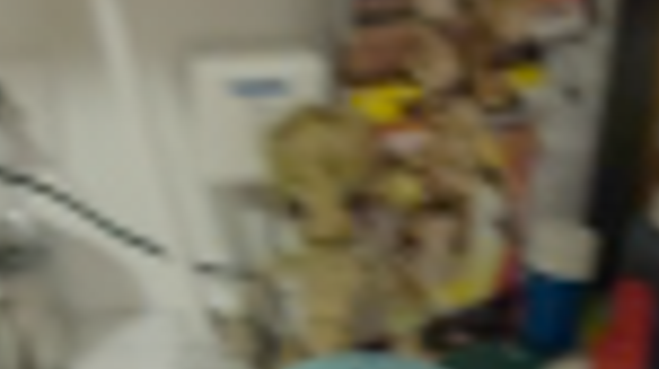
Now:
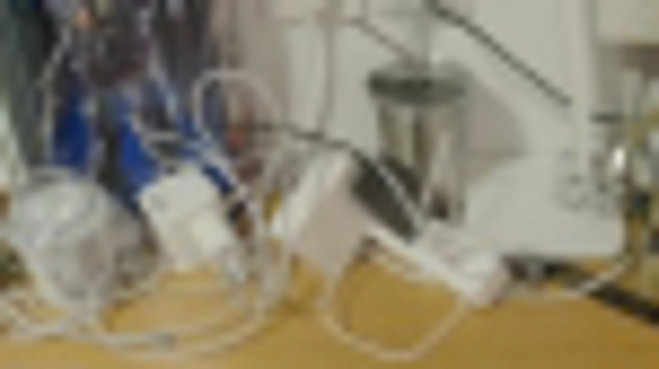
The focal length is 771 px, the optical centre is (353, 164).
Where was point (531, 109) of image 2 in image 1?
[143, 264]
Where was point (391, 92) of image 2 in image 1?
out of view
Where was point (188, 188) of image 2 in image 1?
out of view
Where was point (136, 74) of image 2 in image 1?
out of view
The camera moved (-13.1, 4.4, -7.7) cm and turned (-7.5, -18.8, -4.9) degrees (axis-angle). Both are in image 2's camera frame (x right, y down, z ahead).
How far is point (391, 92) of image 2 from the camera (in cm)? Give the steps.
Match in image 1: out of view, so can't triangulate
Estimated depth ≈ 63.7 cm
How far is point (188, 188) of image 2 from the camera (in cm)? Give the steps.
Match in image 1: out of view, so can't triangulate
Estimated depth ≈ 65.9 cm
